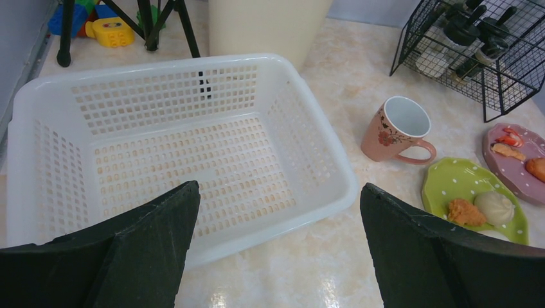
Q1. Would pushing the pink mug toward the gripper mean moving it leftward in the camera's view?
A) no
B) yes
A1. B

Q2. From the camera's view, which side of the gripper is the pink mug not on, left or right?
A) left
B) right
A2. A

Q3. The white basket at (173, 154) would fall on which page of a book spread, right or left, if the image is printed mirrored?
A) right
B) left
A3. A

